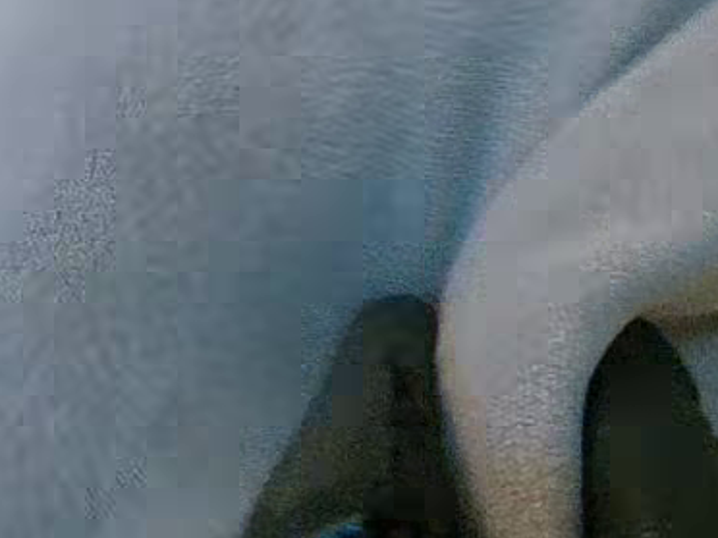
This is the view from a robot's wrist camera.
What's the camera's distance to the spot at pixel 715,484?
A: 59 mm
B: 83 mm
A
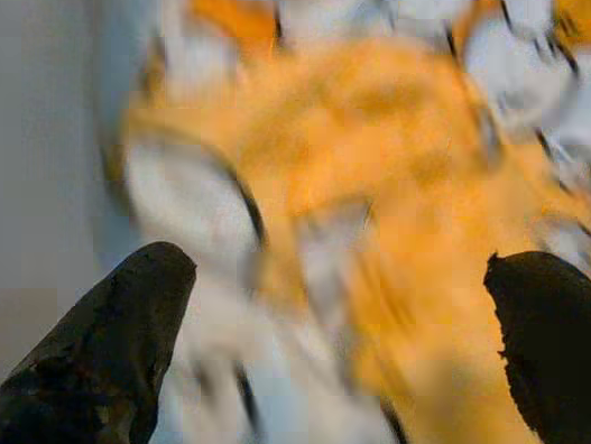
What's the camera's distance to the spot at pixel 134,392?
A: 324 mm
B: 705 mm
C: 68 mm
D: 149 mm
C
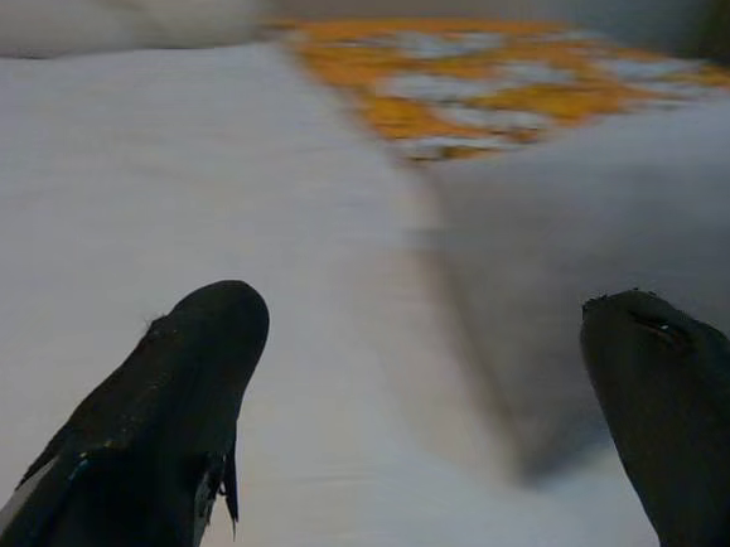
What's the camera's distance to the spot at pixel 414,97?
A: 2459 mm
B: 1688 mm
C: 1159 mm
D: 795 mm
D
